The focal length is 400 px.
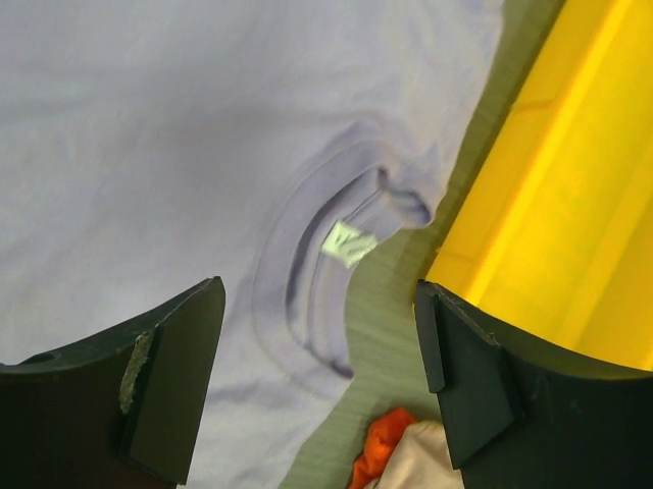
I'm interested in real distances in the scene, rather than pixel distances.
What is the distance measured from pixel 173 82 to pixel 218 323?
0.469 feet

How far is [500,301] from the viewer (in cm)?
34.6

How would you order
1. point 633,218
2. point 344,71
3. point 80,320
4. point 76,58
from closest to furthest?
point 76,58 < point 80,320 < point 344,71 < point 633,218

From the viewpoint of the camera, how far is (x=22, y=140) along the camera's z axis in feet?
0.628

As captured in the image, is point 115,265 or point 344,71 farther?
point 344,71

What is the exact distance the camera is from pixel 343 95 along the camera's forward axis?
0.255 m

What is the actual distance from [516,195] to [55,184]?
0.264m

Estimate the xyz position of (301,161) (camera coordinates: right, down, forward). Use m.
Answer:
(-0.017, -0.052, 0.252)

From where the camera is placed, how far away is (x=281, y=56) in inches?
9.26

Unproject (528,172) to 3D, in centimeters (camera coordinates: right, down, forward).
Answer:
(12.9, -4.6, 25.5)

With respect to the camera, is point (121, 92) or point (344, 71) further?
point (344, 71)

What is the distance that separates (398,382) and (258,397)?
11.4 cm

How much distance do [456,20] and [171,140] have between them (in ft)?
0.698

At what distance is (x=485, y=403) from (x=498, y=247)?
179 millimetres

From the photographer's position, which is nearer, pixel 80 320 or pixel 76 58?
pixel 76 58

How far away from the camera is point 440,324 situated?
0.414ft

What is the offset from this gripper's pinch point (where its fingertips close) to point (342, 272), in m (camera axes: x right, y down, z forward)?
(0.013, 0.002, 0.128)

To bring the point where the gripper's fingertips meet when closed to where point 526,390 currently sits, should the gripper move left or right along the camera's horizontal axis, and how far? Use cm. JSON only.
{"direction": "right", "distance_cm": 3.9}

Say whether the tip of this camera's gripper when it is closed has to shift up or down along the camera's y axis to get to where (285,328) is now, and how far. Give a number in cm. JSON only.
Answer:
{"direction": "down", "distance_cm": 3.8}

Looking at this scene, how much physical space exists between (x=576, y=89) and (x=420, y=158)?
0.106m

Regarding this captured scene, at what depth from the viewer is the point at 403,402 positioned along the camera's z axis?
0.323 metres

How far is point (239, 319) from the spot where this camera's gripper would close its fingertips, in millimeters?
119

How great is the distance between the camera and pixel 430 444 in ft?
0.945

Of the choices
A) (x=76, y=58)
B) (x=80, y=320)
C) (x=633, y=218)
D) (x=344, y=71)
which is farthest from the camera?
(x=633, y=218)

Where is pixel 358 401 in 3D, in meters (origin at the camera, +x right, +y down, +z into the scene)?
(0.023, 0.120, 0.304)

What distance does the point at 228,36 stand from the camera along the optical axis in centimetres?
22.1

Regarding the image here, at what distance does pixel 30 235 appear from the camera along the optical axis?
0.654 feet
